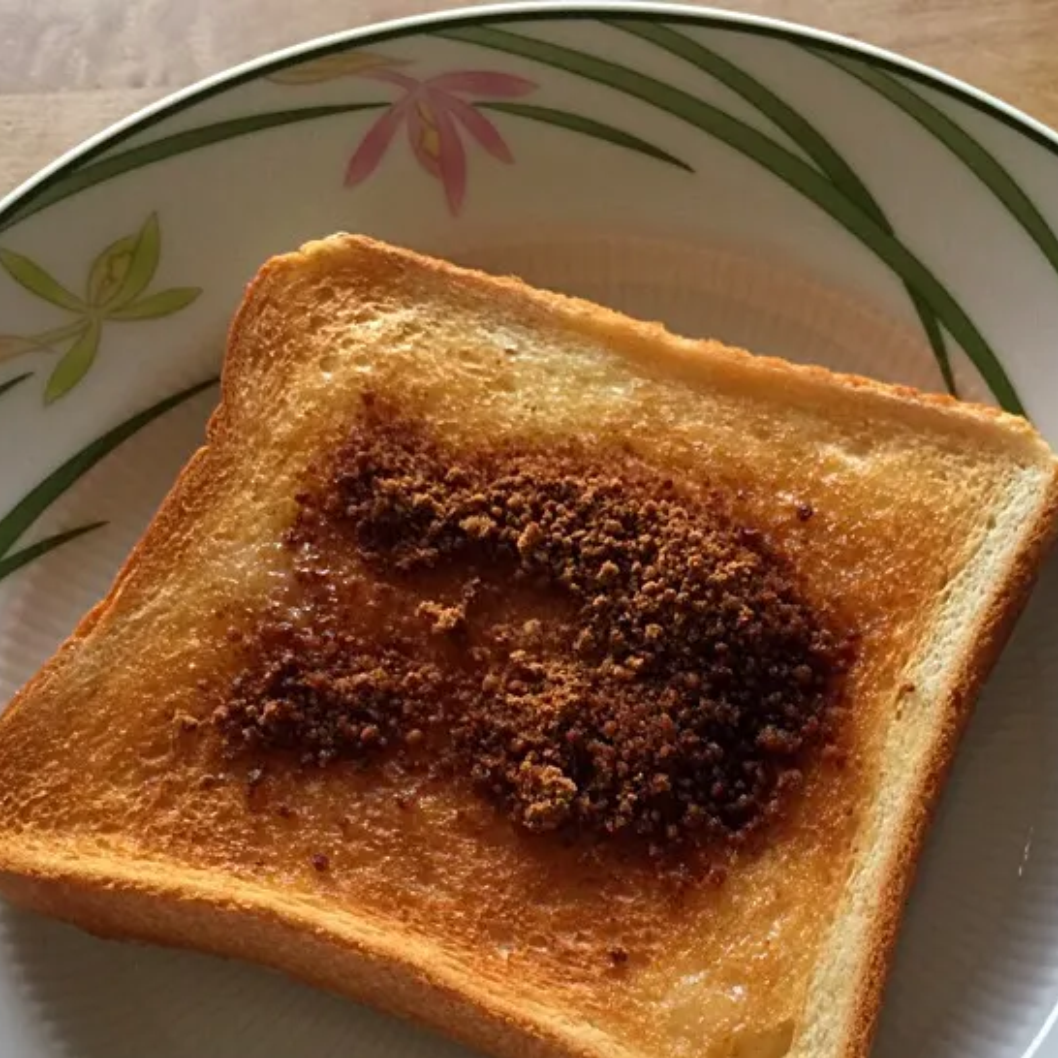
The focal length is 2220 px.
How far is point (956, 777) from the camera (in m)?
0.31
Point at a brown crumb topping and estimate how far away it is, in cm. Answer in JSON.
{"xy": [541, 642], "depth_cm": 30.3}
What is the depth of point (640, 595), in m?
0.30
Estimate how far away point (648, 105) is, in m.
0.33
